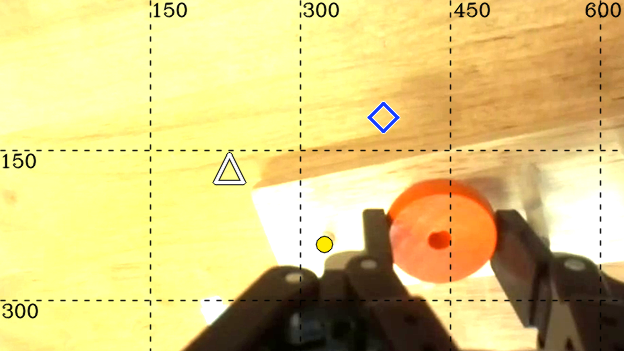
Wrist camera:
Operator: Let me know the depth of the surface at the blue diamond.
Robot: Approximately 19.0 cm.
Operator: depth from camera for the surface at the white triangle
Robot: Looks like 22.3 cm.
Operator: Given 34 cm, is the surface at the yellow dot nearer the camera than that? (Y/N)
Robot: Y
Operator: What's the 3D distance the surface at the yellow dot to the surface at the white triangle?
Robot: About 5.5 cm, straight-line.
